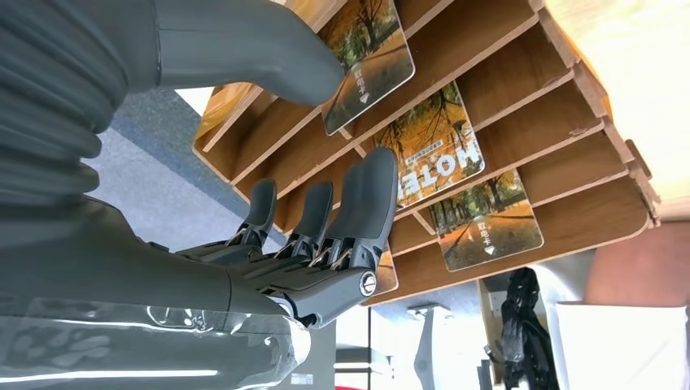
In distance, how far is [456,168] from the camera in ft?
0.46

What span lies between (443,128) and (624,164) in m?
0.07

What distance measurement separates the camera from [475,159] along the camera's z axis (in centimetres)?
13.5

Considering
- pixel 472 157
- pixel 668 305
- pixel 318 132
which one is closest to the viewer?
pixel 472 157

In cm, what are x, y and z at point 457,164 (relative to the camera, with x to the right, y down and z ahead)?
(4.5, -1.4, 14.0)

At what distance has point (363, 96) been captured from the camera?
13.5 cm

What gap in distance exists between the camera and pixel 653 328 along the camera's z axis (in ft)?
1.11

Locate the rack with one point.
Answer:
(529, 88)

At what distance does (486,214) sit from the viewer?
0.532 feet

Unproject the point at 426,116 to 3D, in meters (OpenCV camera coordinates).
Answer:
(0.037, -0.037, 0.154)

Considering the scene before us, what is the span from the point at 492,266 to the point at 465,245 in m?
0.02

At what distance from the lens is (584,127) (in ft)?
0.41

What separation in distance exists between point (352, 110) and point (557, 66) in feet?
0.24

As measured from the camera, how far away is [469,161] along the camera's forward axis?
136mm

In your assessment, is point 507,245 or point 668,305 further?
point 668,305

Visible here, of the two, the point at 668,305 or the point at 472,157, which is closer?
the point at 472,157

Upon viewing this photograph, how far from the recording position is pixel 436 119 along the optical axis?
0.15m

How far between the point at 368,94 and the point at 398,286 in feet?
0.37
